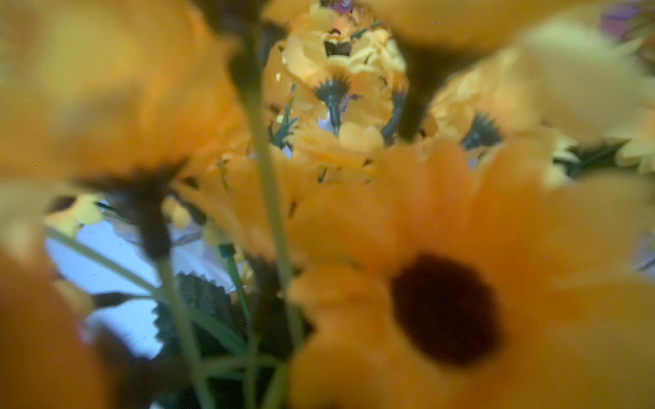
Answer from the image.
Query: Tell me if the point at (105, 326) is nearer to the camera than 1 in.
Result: nope
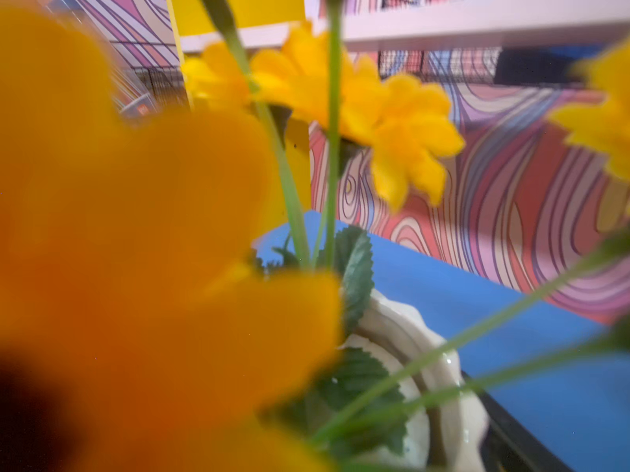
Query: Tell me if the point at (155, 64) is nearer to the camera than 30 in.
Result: yep
